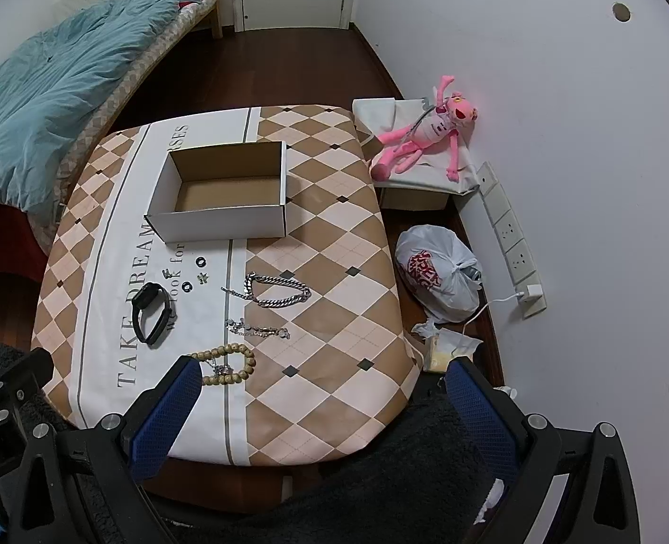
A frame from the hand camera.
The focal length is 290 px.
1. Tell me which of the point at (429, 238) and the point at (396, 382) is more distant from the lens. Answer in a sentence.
The farther one is the point at (429, 238).
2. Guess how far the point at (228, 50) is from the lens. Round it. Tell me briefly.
Approximately 60 in.
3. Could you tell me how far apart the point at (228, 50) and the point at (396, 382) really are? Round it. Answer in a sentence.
They're about 88 in apart.
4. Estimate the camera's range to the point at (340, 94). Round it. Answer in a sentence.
The depth is 52 in.
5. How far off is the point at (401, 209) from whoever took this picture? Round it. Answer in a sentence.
The depth is 35 in.
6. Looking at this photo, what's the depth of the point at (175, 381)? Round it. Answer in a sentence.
Its depth is about 3 in.
